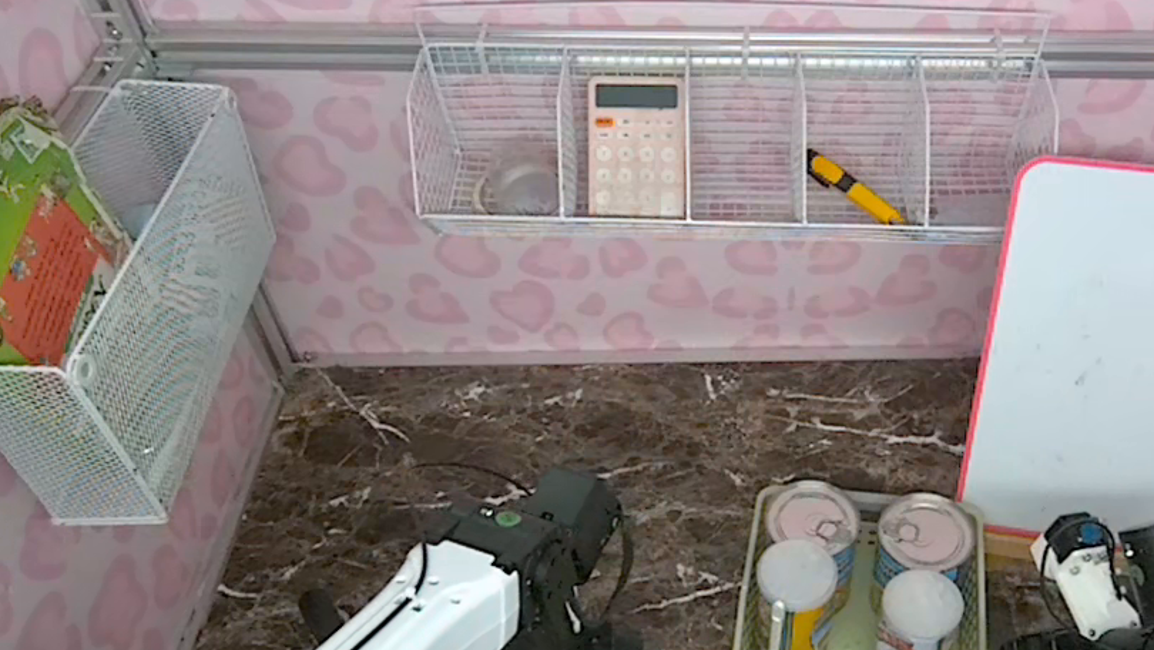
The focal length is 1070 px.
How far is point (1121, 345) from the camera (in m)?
0.930
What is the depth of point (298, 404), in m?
1.203
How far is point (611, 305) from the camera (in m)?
1.221
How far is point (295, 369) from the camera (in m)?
1.243
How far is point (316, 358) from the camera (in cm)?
127.5
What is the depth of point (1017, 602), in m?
1.022
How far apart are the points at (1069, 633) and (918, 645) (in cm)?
14.7
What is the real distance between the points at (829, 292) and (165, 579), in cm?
75.2
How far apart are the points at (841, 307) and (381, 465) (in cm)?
54.0
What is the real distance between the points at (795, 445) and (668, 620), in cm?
25.1
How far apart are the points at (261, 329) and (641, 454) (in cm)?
46.5
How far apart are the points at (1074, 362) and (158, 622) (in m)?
0.895
